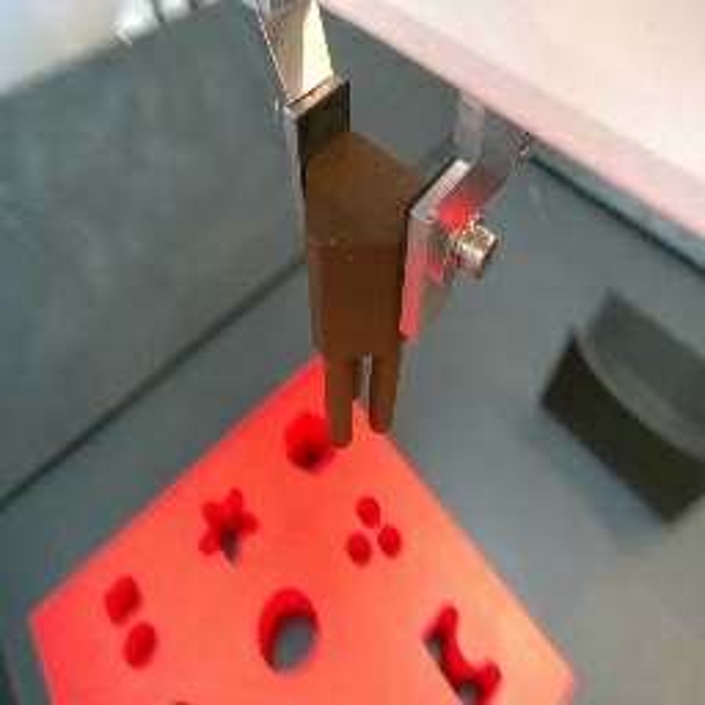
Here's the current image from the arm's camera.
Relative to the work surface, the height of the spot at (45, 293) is 7.5 centimeters.
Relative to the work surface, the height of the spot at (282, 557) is 4.9 centimeters.
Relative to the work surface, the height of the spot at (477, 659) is 4.9 centimeters.
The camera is 32.4 centimeters above the work surface.
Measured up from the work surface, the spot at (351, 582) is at 4.9 centimeters.
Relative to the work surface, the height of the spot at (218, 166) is 8.3 centimeters.
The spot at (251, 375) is 0.0 centimeters above the work surface.
